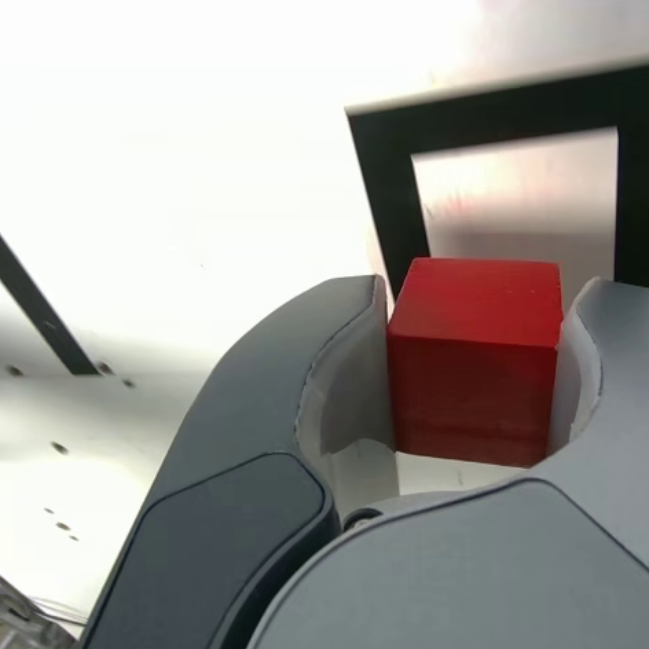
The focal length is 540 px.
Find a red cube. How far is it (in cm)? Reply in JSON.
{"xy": [477, 404], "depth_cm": 11.9}
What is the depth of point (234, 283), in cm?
22.1
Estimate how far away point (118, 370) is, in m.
0.28
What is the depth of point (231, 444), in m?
0.08
